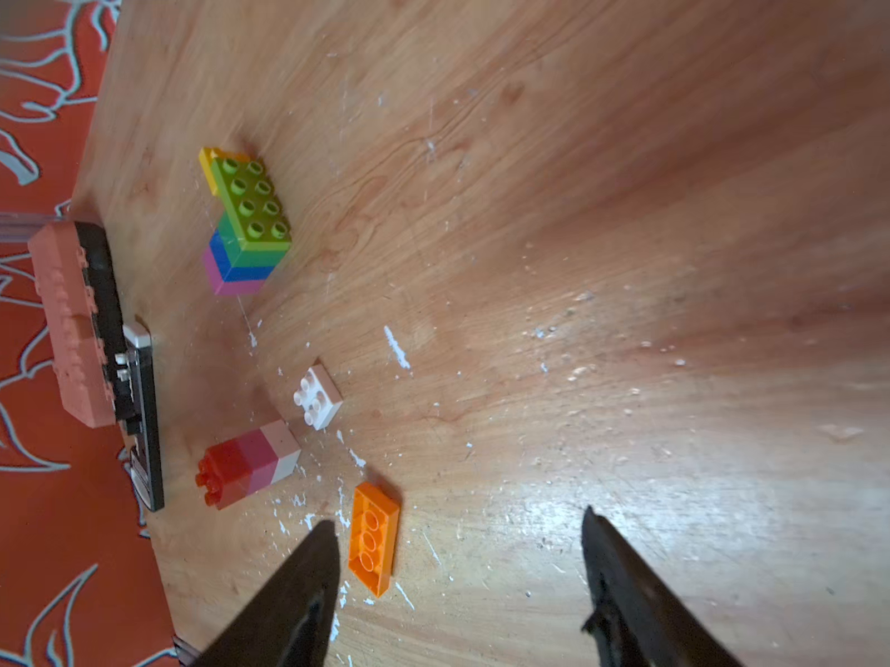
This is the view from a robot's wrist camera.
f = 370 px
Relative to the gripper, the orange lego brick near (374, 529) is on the left.
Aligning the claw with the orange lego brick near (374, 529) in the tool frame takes 57 millimetres to the left and 127 millimetres down.
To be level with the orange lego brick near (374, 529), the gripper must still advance 96 millimetres.
